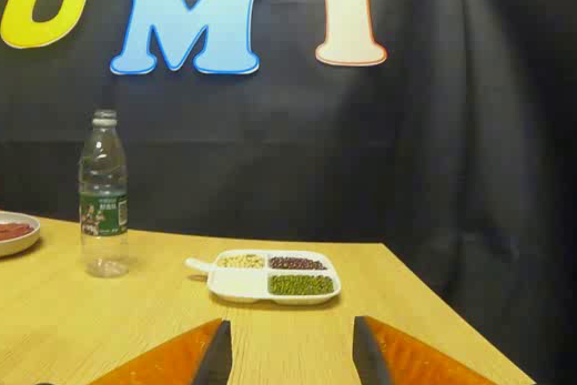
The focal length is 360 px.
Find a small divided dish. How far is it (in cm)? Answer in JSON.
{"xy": [241, 283], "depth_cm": 38.8}
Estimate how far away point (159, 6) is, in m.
0.708
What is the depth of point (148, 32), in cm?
70.8
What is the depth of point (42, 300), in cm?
29.8
